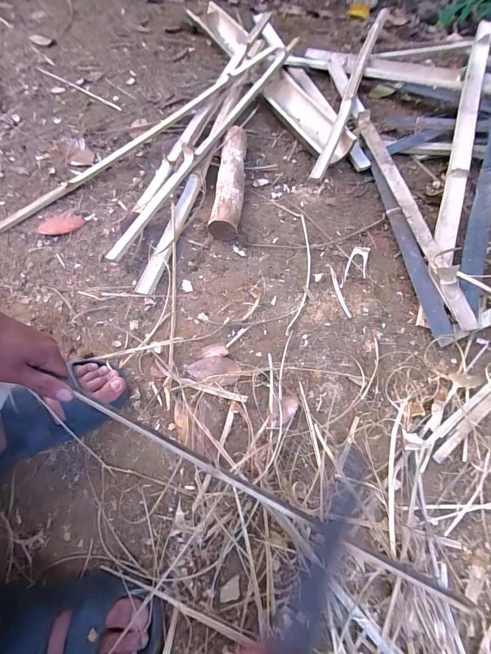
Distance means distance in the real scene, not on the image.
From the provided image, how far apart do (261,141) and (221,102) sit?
144 millimetres

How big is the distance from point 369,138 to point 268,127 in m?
0.27

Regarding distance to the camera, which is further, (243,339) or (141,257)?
(141,257)

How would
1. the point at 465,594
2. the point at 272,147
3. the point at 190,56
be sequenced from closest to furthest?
the point at 465,594 → the point at 272,147 → the point at 190,56

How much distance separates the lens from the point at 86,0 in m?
1.35

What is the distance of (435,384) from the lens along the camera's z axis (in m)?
0.53

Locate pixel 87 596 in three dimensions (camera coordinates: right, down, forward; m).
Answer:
(-0.193, 0.328, 0.383)

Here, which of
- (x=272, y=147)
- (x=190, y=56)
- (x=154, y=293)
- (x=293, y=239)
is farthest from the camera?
(x=190, y=56)

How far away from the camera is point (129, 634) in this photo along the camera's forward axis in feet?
1.19

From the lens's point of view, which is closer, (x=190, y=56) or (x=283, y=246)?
(x=283, y=246)

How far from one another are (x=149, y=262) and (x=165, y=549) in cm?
48.9

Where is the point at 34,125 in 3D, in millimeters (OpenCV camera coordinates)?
(-592, -568, 864)

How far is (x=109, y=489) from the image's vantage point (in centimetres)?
46.4

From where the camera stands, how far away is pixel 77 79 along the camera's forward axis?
997mm

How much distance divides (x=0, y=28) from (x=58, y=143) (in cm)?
85.3

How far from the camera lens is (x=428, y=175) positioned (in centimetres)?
75.4

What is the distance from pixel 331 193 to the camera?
74.3cm

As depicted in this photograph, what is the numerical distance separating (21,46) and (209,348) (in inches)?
54.53

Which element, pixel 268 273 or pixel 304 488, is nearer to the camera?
pixel 304 488

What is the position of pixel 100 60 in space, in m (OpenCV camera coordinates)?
(-0.504, -0.928, 1.068)

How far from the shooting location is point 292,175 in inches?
30.16

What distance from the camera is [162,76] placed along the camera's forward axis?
1.00 meters

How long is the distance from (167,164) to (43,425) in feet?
2.05
